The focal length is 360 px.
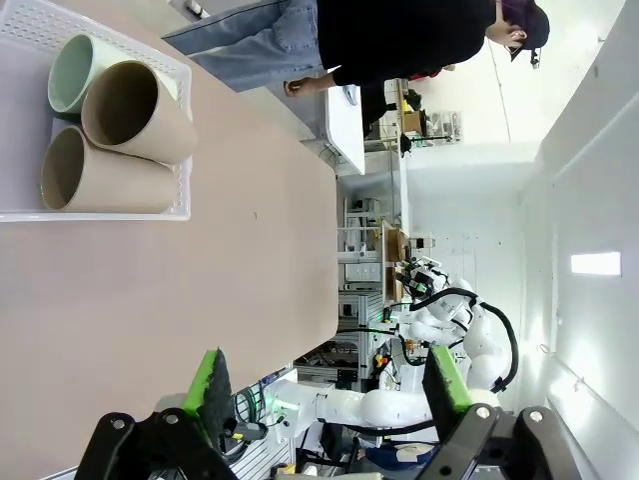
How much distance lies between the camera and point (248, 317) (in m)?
0.699

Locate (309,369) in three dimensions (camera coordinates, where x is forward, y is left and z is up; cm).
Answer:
(265.8, 7.4, -94.8)

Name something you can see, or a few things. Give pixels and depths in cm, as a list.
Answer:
- basket [30, 205]: 29.5 cm
- mint cup [73, 73]: 30.8 cm

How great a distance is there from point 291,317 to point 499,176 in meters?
3.921

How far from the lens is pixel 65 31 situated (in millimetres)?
304

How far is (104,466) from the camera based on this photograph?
69 mm

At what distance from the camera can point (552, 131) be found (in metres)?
3.046

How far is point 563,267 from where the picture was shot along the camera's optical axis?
304.0 centimetres

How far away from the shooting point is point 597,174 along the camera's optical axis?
2254mm

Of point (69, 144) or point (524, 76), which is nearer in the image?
point (69, 144)

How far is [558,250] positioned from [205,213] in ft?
12.220

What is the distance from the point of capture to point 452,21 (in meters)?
0.905

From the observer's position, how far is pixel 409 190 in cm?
467.8

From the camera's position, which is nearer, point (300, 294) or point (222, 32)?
point (300, 294)

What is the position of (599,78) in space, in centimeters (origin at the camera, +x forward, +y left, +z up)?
(190.9, -210.9, 124.9)

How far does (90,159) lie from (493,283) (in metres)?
4.899

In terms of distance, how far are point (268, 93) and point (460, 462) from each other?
255.9cm

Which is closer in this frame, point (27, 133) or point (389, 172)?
point (27, 133)
